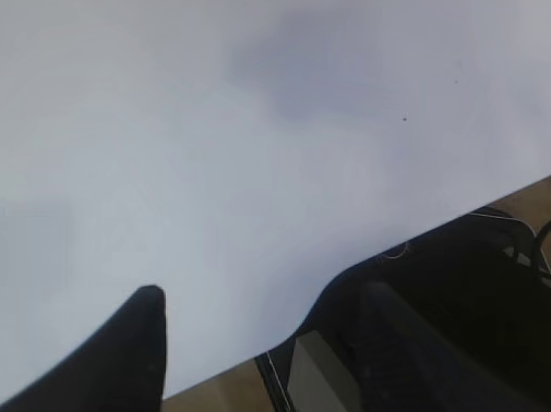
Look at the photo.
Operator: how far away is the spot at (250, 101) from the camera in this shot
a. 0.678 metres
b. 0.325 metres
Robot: b
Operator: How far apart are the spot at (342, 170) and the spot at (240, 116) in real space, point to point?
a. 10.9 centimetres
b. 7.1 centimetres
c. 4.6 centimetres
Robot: b
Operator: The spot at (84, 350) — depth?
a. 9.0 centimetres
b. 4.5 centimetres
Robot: a
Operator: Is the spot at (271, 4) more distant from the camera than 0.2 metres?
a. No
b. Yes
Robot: b
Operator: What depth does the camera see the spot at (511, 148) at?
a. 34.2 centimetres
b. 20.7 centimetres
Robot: a
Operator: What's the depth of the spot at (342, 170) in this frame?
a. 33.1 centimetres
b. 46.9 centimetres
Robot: a
